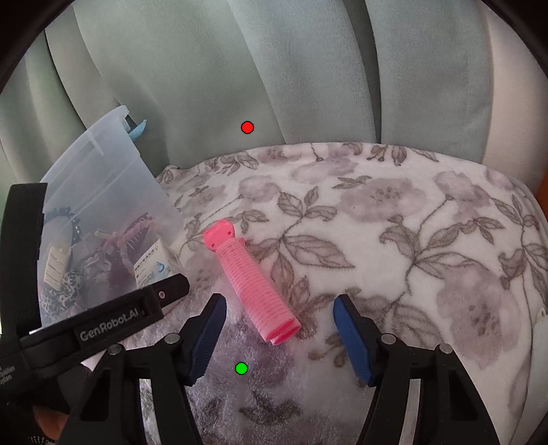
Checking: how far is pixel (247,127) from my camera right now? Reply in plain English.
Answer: Pixel (247,127) lies at roughly 25.6 cm from the camera.
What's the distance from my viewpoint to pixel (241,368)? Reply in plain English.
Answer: Relative to the camera, pixel (241,368) sits at a depth of 11.6 cm.
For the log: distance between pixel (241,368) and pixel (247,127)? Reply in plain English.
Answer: The real-world distance between pixel (241,368) and pixel (247,127) is approximately 27.5 cm.
